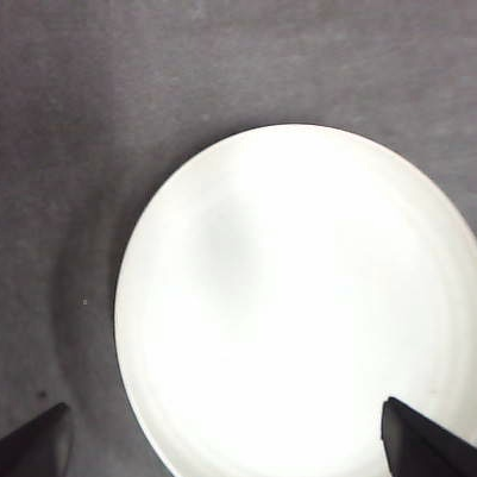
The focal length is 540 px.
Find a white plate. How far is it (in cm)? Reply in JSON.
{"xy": [303, 284], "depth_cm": 29.4}
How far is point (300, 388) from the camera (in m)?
0.28
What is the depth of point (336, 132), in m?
0.29
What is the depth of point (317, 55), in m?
0.32
